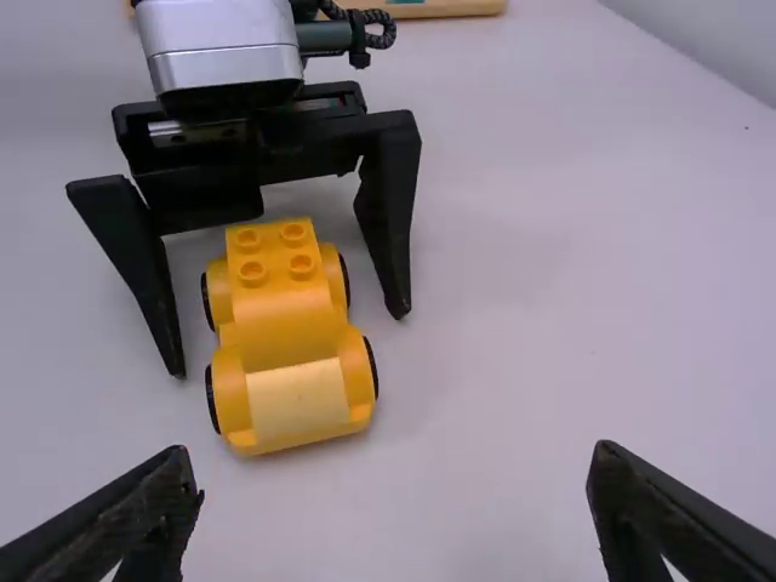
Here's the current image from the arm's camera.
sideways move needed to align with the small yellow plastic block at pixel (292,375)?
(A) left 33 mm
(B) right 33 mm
A
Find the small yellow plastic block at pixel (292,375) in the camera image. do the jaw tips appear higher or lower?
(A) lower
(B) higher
A
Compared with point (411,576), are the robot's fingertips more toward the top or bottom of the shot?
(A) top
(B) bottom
A
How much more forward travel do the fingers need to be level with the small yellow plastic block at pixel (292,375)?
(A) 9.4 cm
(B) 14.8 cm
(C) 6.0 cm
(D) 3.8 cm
C
